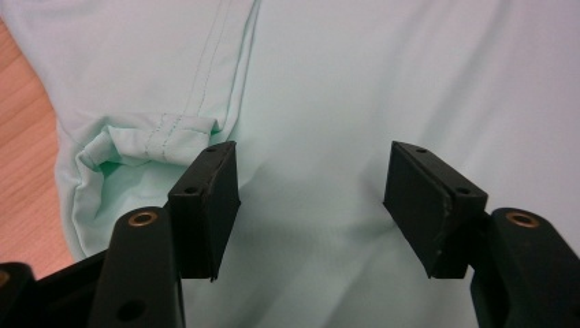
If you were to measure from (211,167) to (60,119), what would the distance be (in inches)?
3.11

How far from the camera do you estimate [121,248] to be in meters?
0.058

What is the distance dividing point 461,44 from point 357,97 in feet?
0.202

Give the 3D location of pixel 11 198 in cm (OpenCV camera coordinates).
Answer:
(-10.2, 1.3, 10.8)

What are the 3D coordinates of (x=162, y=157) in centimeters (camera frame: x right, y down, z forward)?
(-4.2, -0.2, 9.8)

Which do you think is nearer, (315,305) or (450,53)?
(315,305)

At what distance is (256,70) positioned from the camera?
128mm

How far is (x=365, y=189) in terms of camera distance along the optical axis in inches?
3.97

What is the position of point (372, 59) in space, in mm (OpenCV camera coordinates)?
(36, -46, 131)

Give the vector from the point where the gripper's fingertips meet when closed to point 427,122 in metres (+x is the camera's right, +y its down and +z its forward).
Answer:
(0.042, -0.018, 0.000)

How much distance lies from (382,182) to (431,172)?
0.027 metres

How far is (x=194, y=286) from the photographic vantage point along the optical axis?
8.9cm

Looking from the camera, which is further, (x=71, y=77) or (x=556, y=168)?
(x=71, y=77)

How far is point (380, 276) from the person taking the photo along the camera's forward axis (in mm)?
101

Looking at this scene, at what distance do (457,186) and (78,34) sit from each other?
6.76 inches

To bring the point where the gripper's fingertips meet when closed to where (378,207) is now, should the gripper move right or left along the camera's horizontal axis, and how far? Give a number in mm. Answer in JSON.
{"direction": "right", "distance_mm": 19}

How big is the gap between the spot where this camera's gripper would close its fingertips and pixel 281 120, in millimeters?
23

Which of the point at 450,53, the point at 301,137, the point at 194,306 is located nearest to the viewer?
the point at 194,306

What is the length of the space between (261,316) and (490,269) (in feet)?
0.211

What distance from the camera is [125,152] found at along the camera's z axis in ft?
0.320

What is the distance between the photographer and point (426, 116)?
0.113m

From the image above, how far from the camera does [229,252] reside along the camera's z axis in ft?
0.304

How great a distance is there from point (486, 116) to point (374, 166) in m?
0.050

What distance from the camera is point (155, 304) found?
47mm

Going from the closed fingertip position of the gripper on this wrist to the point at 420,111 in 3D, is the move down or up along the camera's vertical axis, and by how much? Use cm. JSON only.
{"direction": "up", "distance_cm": 2.3}

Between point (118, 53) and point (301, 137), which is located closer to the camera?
point (301, 137)

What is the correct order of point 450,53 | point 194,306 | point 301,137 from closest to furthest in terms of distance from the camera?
point 194,306 → point 301,137 → point 450,53
